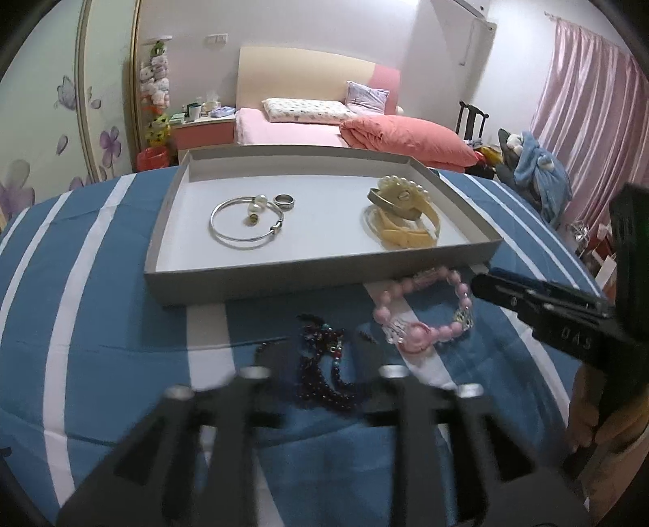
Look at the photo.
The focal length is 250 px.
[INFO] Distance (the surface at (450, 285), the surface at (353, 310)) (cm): 10.2
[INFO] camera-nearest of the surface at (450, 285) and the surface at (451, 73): surface at (450, 285)
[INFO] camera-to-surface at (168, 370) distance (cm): 11.8
